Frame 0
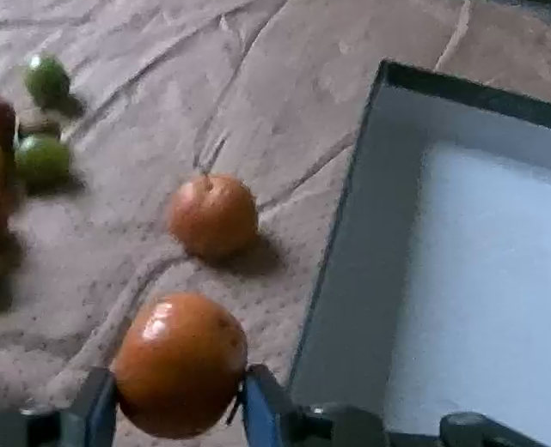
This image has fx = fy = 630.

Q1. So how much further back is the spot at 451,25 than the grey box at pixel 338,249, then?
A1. Roughly 23.9 cm

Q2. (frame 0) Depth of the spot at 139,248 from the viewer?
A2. Roughly 29.0 cm

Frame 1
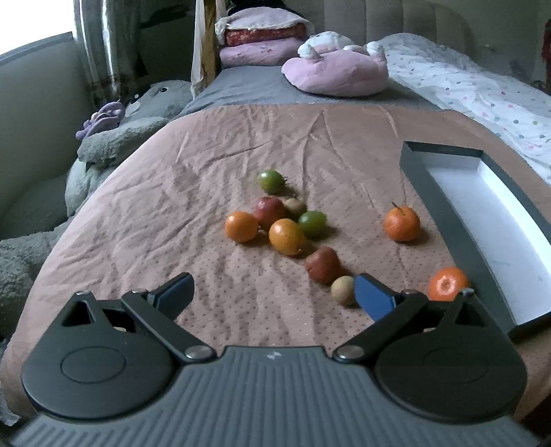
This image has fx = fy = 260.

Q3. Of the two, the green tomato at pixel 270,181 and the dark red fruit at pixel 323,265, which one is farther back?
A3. The green tomato

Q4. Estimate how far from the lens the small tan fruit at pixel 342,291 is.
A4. Roughly 19.8 cm

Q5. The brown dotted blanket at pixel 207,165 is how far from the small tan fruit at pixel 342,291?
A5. Roughly 28.0 cm

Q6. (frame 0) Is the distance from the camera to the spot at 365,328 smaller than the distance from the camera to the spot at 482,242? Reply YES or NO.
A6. YES

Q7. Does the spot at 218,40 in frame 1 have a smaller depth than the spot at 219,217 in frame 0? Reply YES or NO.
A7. NO

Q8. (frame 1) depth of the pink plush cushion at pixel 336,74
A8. Roughly 59.9 cm

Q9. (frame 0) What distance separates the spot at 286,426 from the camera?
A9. Roughly 9.9 cm

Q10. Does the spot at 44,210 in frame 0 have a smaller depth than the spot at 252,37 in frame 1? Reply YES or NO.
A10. YES

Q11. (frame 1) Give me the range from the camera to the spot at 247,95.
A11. Roughly 69.5 cm

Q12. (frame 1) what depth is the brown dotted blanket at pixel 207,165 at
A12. Roughly 38.3 cm

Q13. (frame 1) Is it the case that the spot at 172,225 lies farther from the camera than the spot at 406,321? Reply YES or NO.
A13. YES

